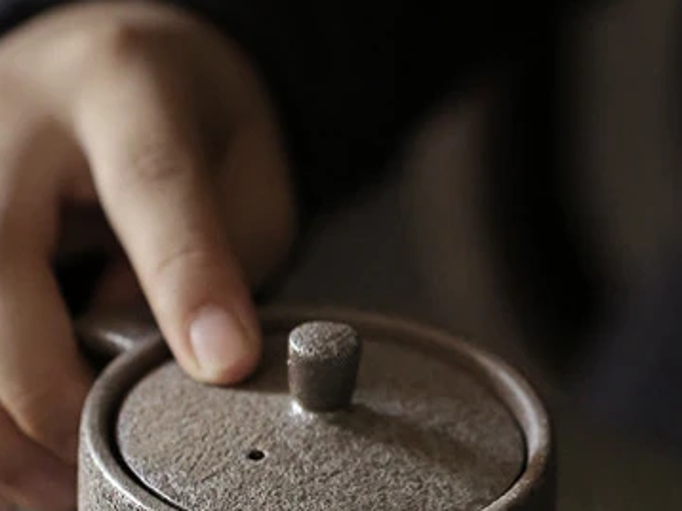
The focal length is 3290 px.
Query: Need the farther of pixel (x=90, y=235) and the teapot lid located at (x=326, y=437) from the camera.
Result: I'd go with pixel (x=90, y=235).
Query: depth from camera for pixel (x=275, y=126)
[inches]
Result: 28 inches, roughly.
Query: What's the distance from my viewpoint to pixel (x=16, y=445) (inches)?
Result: Looks like 23 inches.
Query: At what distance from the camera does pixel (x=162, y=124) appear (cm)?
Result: The camera is 61 centimetres from pixel (x=162, y=124).
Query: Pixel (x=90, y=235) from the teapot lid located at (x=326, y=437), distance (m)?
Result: About 0.13 metres apart.
